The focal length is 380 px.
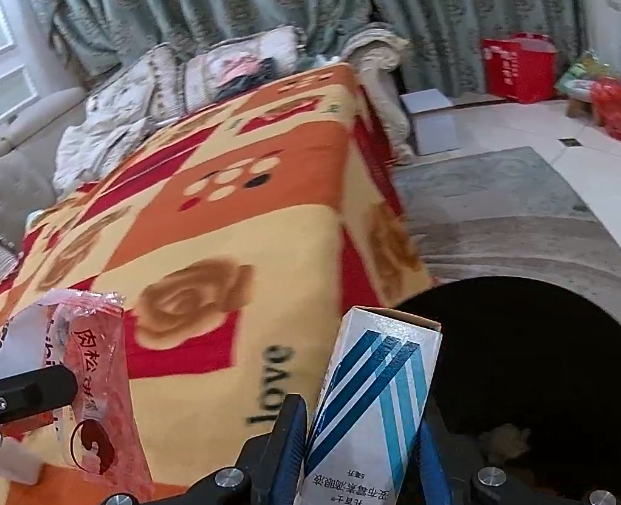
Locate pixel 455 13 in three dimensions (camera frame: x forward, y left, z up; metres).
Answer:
(1.642, -0.725, 1.346)

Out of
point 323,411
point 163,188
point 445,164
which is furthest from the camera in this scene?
point 445,164

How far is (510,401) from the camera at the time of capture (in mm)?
278

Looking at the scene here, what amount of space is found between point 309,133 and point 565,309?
0.430 m

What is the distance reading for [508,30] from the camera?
5.457ft

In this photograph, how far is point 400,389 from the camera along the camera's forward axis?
9.8cm

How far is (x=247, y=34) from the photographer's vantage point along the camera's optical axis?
1.680m

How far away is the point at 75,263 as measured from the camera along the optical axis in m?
0.538

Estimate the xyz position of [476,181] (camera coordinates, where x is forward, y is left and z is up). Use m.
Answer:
(1.177, -0.554, 0.258)

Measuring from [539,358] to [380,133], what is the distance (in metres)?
1.022

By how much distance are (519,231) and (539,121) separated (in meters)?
0.886

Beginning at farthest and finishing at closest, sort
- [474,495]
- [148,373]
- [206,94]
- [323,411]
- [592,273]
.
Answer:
[206,94]
[592,273]
[148,373]
[323,411]
[474,495]

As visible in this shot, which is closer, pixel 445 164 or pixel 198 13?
pixel 445 164

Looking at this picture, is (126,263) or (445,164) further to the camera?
(445,164)

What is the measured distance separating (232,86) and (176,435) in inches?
55.77

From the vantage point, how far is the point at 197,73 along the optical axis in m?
1.667

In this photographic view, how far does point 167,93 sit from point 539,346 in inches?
79.88

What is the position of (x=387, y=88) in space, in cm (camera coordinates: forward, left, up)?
(132.8, -27.5, 64.0)

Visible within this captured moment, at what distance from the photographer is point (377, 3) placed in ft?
5.236

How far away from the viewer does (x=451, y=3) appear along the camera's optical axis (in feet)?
5.276

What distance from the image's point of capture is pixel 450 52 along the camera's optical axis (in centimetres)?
177.6

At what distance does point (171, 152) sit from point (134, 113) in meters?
1.208
